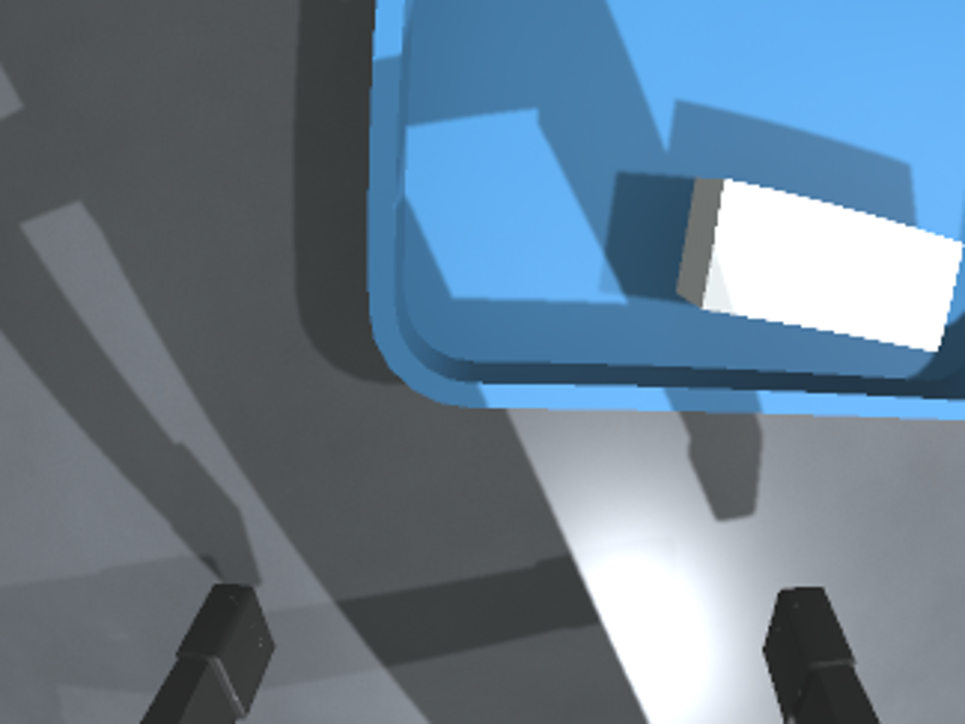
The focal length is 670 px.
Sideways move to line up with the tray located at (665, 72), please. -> Right by 0.03 m
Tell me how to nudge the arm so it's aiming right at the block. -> Right by 0.06 m and up by 0.07 m
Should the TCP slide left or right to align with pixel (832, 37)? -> Right
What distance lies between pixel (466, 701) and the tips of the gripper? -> 0.05 m
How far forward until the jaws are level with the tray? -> 0.03 m
